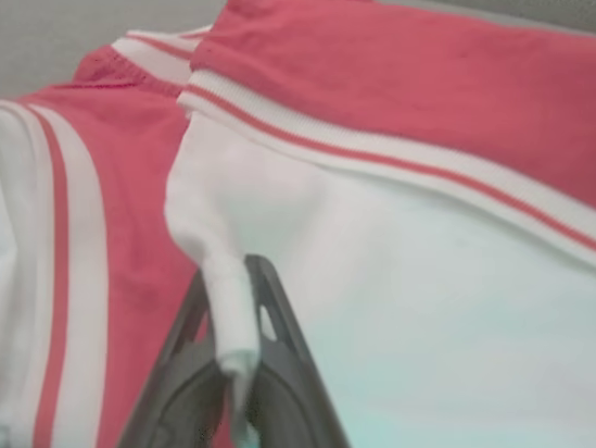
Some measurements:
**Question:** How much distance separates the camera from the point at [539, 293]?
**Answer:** 13.0cm.

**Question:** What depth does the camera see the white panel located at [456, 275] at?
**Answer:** 13.3cm.

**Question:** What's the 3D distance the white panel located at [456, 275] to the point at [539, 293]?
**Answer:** 1.8cm.

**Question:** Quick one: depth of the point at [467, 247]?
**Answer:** 13.9cm.

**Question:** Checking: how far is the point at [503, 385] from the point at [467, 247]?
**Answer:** 3.6cm.

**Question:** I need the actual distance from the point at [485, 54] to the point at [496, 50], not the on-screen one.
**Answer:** 0.3cm.

